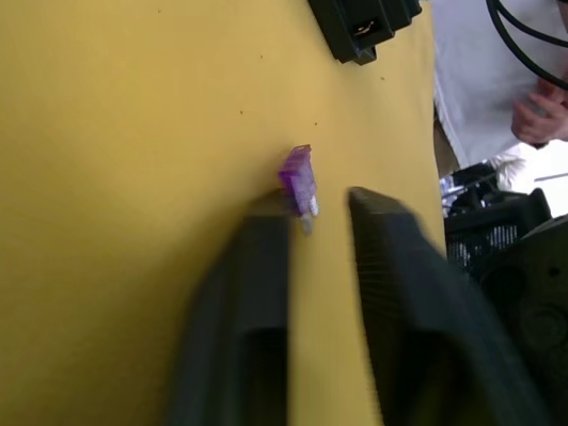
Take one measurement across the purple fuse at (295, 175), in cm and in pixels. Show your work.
Actual size: about 2.0 cm
Edges: (292, 148), (302, 222)
Size in the image = sqrt((302 - 292)^2 + (222 - 148)^2) = 75 px
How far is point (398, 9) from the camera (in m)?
0.146
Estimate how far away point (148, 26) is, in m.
0.081
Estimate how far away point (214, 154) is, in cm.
8.8
